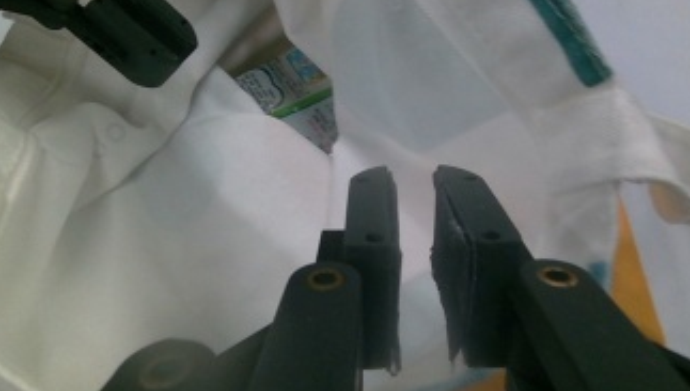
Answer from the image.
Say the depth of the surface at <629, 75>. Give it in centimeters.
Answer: about 26cm
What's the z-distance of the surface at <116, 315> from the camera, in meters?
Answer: about 0.21m
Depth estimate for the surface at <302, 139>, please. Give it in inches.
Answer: about 9in
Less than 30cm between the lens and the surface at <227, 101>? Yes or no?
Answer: yes
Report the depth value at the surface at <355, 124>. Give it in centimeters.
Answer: about 22cm
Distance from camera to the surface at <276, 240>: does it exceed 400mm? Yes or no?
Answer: no
